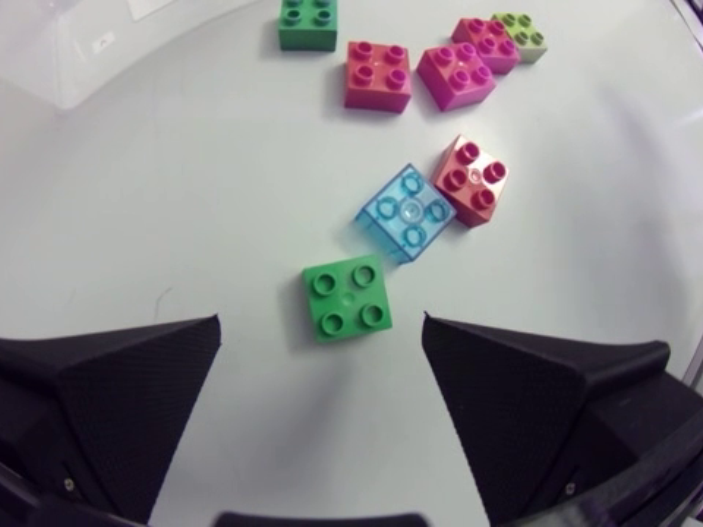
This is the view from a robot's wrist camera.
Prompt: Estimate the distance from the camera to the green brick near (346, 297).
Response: About 5.5 inches.

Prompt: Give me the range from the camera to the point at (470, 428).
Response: About 3.1 inches.

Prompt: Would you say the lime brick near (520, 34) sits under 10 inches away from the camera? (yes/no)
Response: Yes.

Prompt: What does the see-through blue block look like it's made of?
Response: Clear, tinted plastic

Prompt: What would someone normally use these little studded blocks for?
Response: They are toys that children snap together to build things.

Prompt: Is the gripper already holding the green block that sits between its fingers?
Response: No, it isn't touching it.

